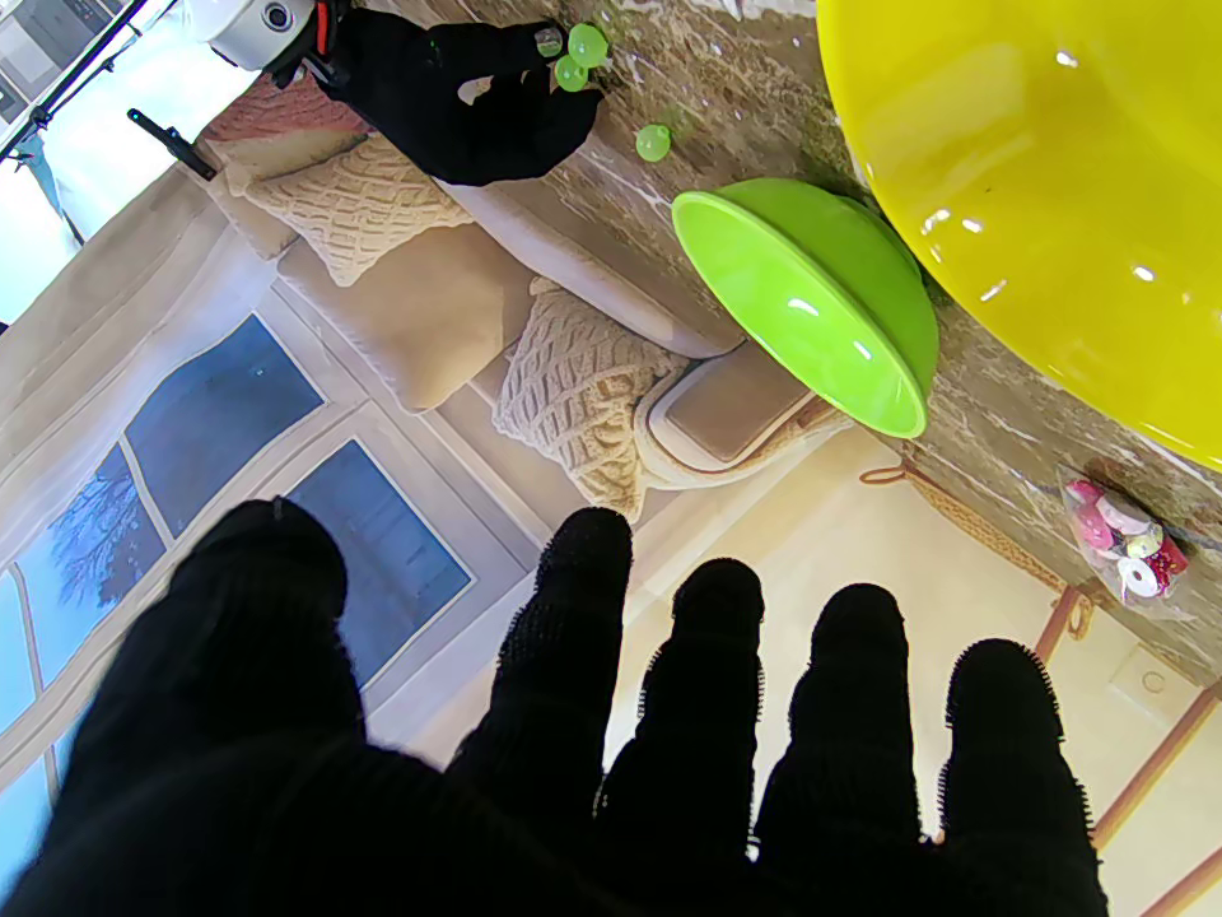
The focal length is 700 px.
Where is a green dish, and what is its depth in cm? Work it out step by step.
Position in the image: (810, 271)
Endpoints: (719, 191), (931, 382)
Size in pixels = √((931 - 719)² + (382 - 191)²) = 285 px
True size ≈ 10.8 cm
Depth = focal length × true size / size in pixels = 700 × 10.8 / 285 = 26.5 cm
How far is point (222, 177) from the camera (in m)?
0.861
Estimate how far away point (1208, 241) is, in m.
0.141
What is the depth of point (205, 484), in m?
0.728
